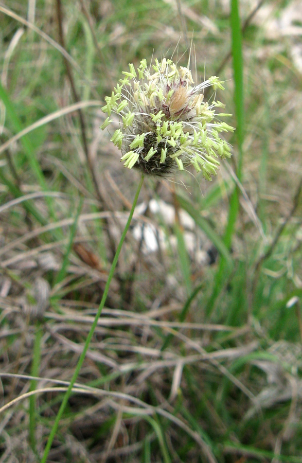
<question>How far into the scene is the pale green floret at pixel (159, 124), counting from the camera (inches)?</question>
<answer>3.6 in or so.</answer>
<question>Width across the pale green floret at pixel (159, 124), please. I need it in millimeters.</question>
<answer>About 20 mm.</answer>
